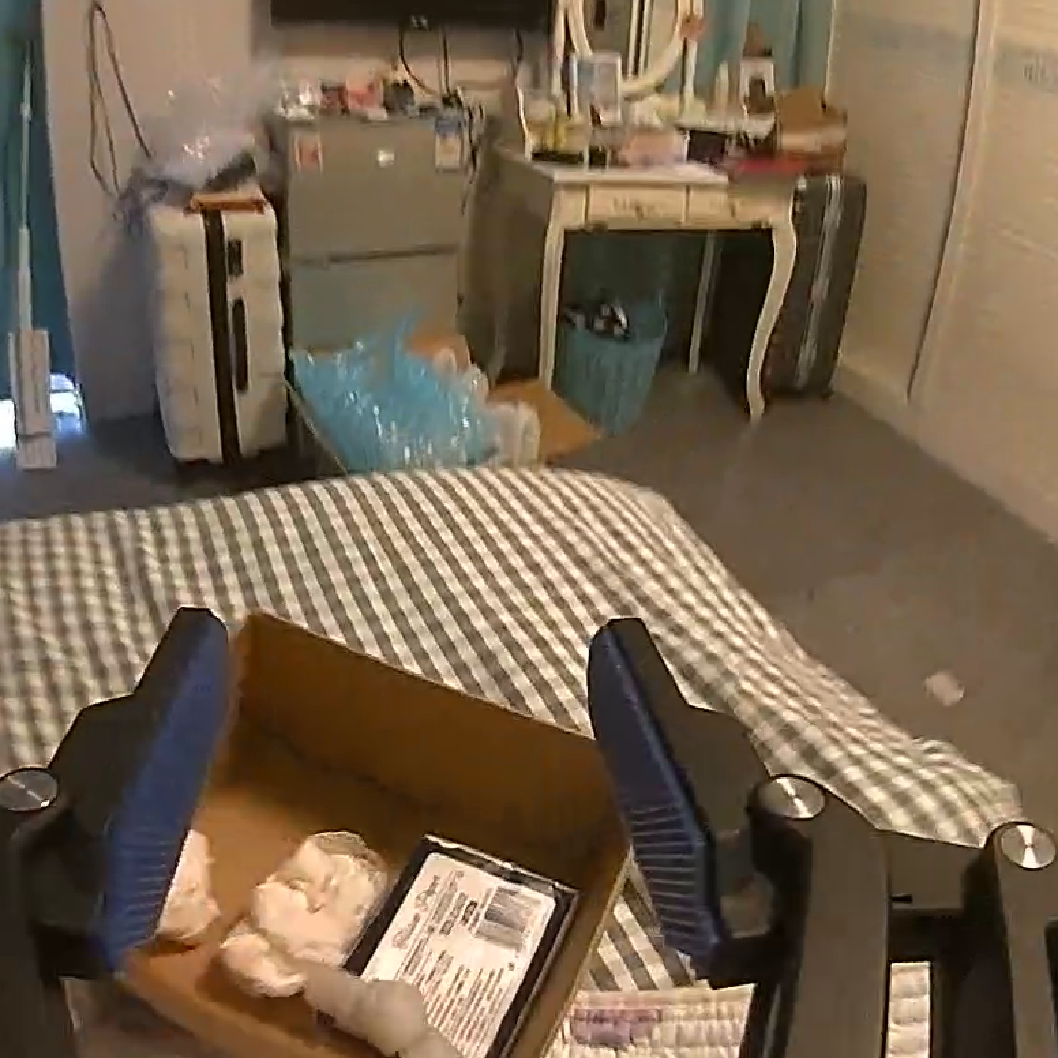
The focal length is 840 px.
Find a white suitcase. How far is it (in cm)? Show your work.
Position in the image: (218, 276)
Endpoints: (155, 336), (283, 329)
Span in pixels = √((283 - 155)² + (336 - 329)²) = 128 px
Physical span ≈ 27.6 cm
Depth = focal length · physical span / span in pixels = 840 · 27.6 / 128 = 181.1 cm
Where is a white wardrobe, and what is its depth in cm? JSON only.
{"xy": [1006, 288], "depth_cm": 178.1}
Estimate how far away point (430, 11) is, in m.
1.92
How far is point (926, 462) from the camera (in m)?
2.04
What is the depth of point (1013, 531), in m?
1.74
